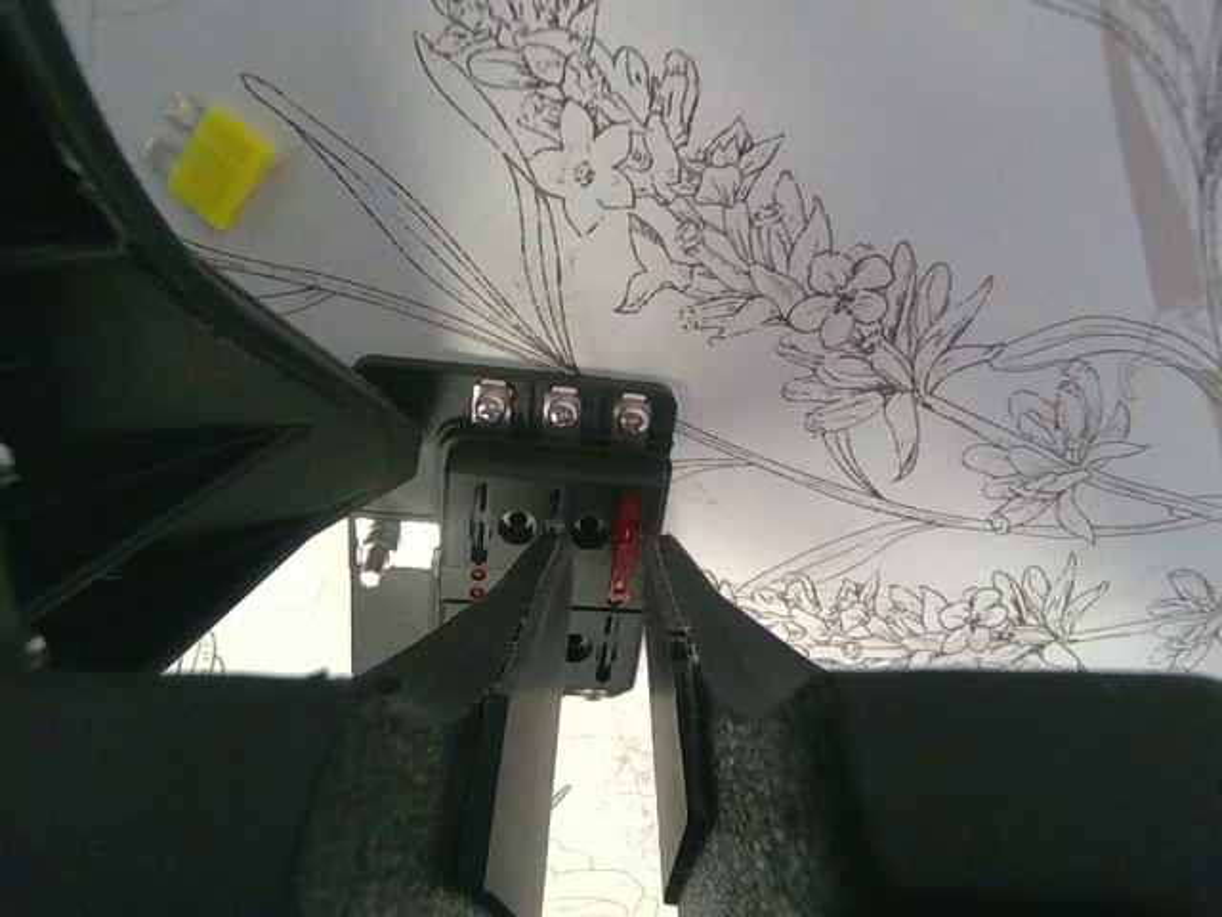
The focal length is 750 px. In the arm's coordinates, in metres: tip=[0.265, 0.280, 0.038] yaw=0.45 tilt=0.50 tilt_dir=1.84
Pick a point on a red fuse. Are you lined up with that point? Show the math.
Red fuse: pixel (625, 545)
Going straight down, the gripper lands at: (585, 529)
Offset right in the image ≈ 0.008 m
Offset up in the image ≈ -0.003 m
Image right, in the arm's axes = (cos(yaw), sin(yaw)) = (cos(0.45), sin(0.45)) = (0.900, 0.435)
Image up, in the arm's axes = (-sin(yaw), cos(yaw)) = (-0.435, 0.900)
Move = offset right · image right + offset up · image up = 0.008 · (0.900, 0.435) + (-0.003) · (-0.435, 0.900) = (0.009, 0.001) m
Goal = tip + move = (0.265, 0.280) + (0.009, 0.001) = (0.274, 0.281) m
Length of the move = √(0.009² + 0.001²) = 0.009 m
Lined up (within 0.02 m)? 0.009 < 0.02, so yes
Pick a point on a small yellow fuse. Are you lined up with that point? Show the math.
Small yellow fuse: pixel (226, 157)
Going straight down, the gripper lands at: (585, 529)
Offset right in the image ≈ -0.065 m
Offset up in the image ≈ 0.072 m
Image right, in the arm's axes = (cos(yaw), sin(yaw)) = (cos(0.45), sin(0.45)) = (0.900, 0.435)
Image up, in the arm's axes = (-sin(yaw), cos(yaw)) = (-0.435, 0.900)
Move = offset right · image right + offset up · image up = -0.065 · (0.900, 0.435) + 0.072 · (-0.435, 0.900) = (-0.090, 0.037) m
Goal = tip + move = (0.265, 0.280) + (-0.090, 0.037) = (0.175, 0.317) m
Length of the move = √((-0.090)² + 0.037²) = 0.097 m
Lined up (within 0.02 m)? 0.097 ≥ 0.02, so no
